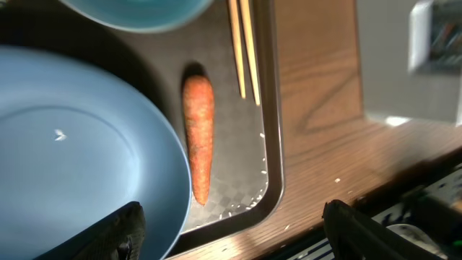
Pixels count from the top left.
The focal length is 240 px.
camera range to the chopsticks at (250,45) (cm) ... 21.7
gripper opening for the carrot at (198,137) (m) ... 0.027
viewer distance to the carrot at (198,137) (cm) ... 21.3
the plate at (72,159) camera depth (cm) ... 19.5
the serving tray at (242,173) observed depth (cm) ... 26.0
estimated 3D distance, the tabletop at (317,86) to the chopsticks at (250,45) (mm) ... 95
